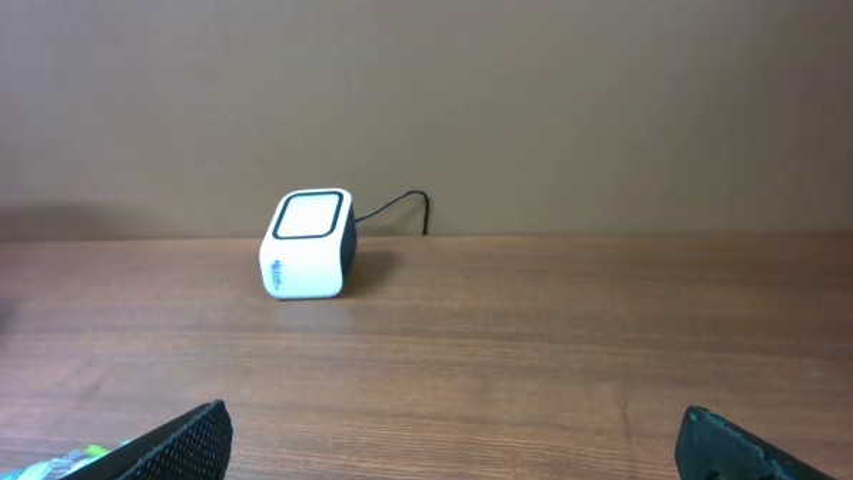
Would a move to the left bring the gripper in line with the white barcode scanner? Yes or no? Yes
how far forward must the claw go to be level with the white barcode scanner
[cm] 38.5
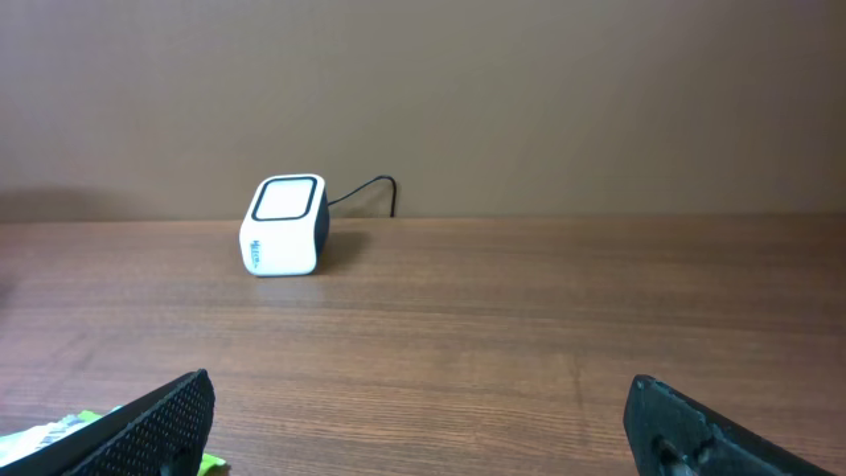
Would a move to the left bring the gripper in line with the white barcode scanner? Yes or no? Yes
how far forward must the claw go to be level with the white barcode scanner
[cm] 38.5
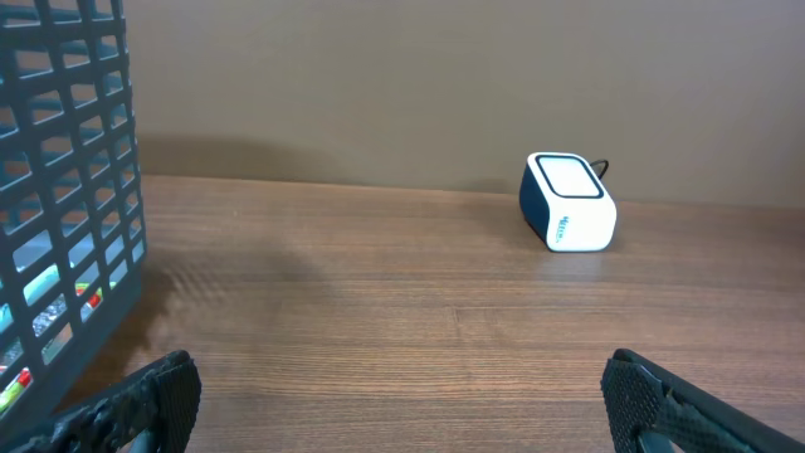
Would a move to the left bring the gripper in line with the white barcode scanner? Yes or no? No
how far forward must the claw go to be level with the white barcode scanner
[cm] 37.4
